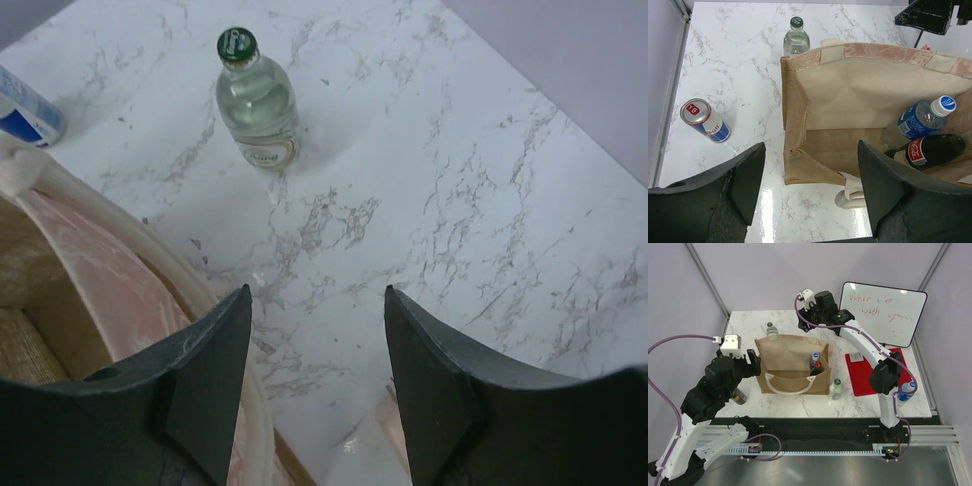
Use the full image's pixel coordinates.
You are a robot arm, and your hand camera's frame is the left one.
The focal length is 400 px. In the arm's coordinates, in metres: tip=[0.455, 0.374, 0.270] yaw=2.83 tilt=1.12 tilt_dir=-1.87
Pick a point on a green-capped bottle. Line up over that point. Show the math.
Green-capped bottle: pixel (258, 100)
Spot straight below the gripper: (324, 328)
Offset right in the image ~ -0.047 m
Offset up in the image ~ 0.166 m
Image right, in the arm's axes = (cos(yaw), sin(yaw)) = (cos(2.83), sin(2.83)) = (-0.952, 0.307)
Image up, in the arm's axes = (-sin(yaw), cos(yaw)) = (-0.307, -0.952)
Move = offset right * image right + offset up * image up = -0.047 * (-0.952, 0.307) + 0.166 * (-0.307, -0.952) = (-0.006, -0.172) m
Goal = tip + move = (0.455, 0.374) + (-0.006, -0.172) = (0.449, 0.202) m
Distance to move = sqrt((-0.006)**2 + (-0.172)**2) = 0.172 m
Lined up already (within 0.02 m)? 0.172 >= 0.02, so no
